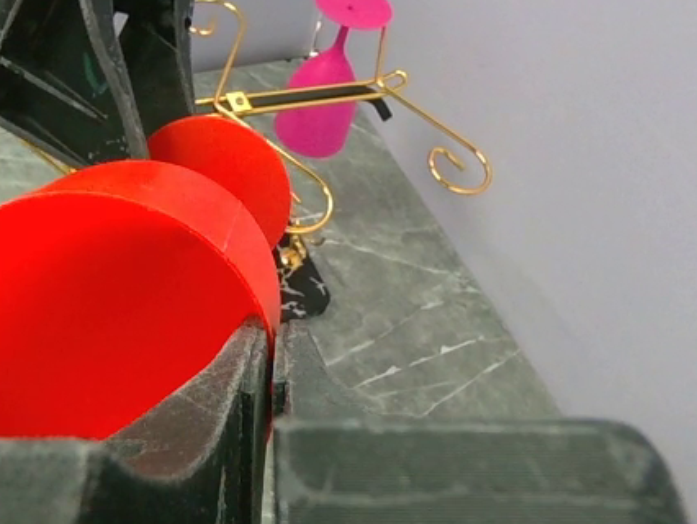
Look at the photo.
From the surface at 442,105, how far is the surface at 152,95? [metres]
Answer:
0.550
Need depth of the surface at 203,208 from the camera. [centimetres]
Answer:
14.6
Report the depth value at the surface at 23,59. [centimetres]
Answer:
24.6
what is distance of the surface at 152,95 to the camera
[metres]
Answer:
0.295
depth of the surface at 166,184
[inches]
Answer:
5.9
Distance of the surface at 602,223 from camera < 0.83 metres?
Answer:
yes
